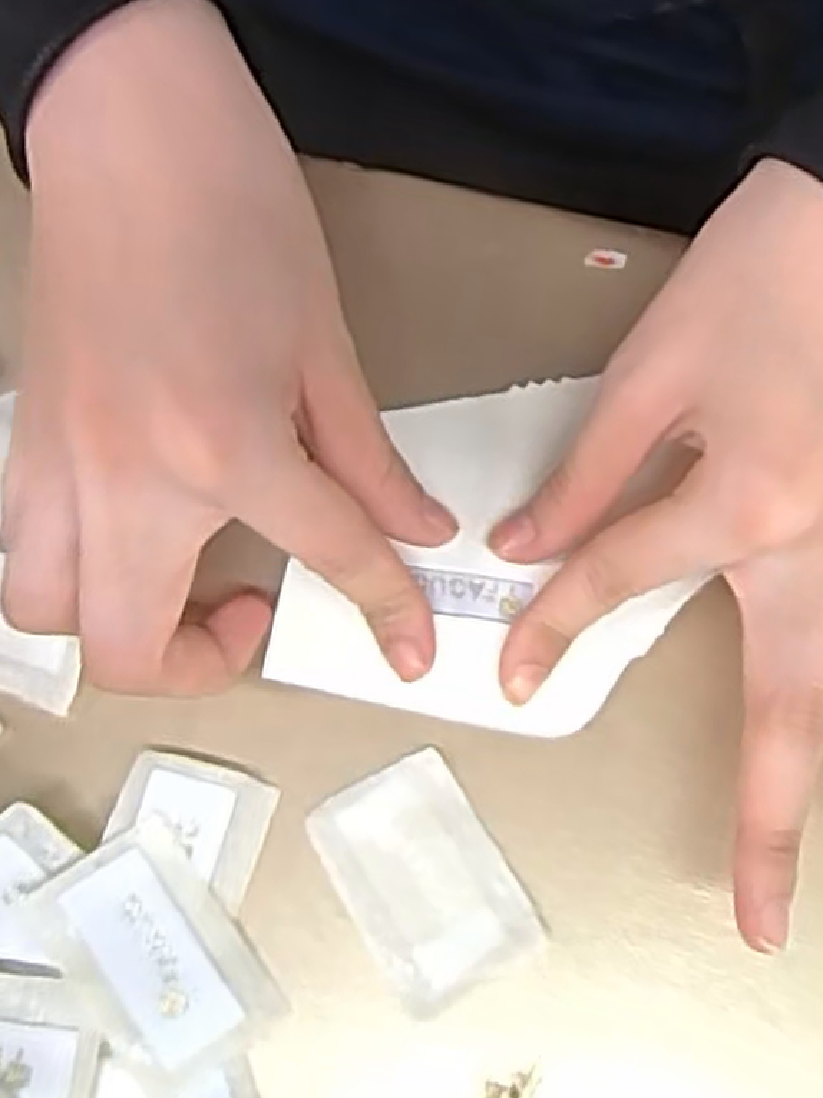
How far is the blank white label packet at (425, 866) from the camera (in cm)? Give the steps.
Opposite edges: (361, 780), (484, 980)
Real size ≈ 5.5 cm
Size in pixels = √((484 - 361)² + (980 - 780)²) = 235 px
Focal length ≈ 1130 px
Distance from the camera = focal length · real size / size in pixels = 1130 · 5.5 / 235 = 26.4 cm
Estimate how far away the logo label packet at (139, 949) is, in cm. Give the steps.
Opposite edges: (85, 856), (227, 1058)
Real size ≈ 5.5 cm
Size in pixels = √((227 - 85)² + (1058 - 856)²) = 247 px
Distance from the camera = focal length · real size / size in pixels = 1130 · 5.5 / 247 = 25.2 cm
